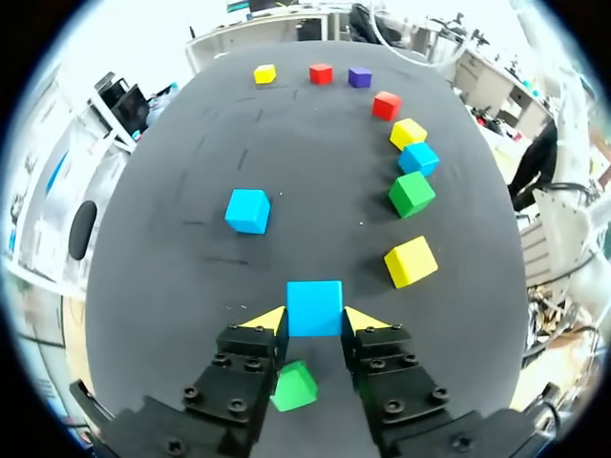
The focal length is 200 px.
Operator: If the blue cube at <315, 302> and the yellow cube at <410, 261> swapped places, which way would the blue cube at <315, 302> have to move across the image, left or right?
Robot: right
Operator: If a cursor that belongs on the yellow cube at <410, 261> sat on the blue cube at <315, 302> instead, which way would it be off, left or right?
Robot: left
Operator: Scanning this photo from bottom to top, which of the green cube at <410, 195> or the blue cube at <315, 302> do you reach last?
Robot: the green cube
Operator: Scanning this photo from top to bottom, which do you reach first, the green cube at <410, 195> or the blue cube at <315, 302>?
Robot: the green cube
